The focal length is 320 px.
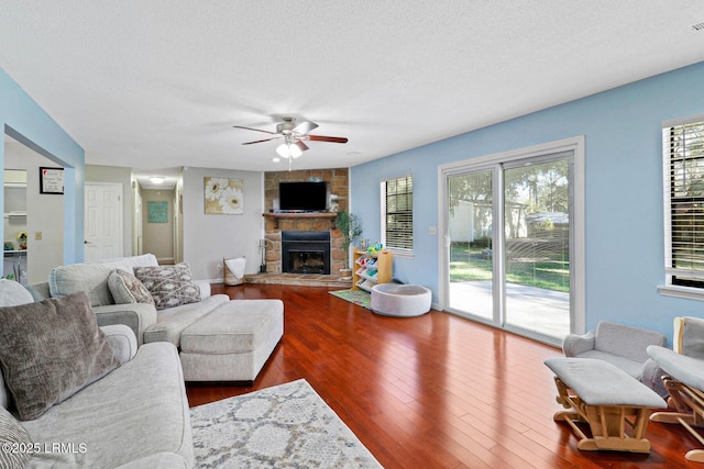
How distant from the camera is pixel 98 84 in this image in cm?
254

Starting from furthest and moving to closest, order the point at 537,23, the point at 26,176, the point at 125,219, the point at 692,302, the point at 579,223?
the point at 125,219 > the point at 26,176 > the point at 579,223 > the point at 692,302 > the point at 537,23

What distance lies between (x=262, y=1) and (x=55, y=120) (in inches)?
129

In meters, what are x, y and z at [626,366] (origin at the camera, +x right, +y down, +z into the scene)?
(1.98, 0.95, 2.28)

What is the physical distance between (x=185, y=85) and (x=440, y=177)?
3234 mm

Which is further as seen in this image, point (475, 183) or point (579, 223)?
point (475, 183)

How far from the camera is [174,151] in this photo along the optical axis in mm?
4957

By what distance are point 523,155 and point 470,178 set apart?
0.77m

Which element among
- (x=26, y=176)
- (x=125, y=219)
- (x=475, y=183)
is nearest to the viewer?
(x=475, y=183)

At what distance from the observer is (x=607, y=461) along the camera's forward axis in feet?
5.33

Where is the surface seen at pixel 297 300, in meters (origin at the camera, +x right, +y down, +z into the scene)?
(-0.89, 1.08, 5.16)

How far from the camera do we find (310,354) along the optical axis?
2.99m

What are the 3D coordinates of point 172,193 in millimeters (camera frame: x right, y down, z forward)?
(-5627, -1273, 9883)

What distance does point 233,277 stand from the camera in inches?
253

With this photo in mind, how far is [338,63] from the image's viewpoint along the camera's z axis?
2.23 m

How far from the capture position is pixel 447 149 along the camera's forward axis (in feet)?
14.2

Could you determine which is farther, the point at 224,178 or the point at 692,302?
the point at 224,178

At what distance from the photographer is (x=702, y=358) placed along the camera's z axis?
6.40ft

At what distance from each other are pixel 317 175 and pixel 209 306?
428 centimetres

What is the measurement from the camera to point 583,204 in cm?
288

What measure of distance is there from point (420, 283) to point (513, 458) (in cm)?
323

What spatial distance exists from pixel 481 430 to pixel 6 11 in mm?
3507

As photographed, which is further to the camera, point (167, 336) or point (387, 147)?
point (387, 147)
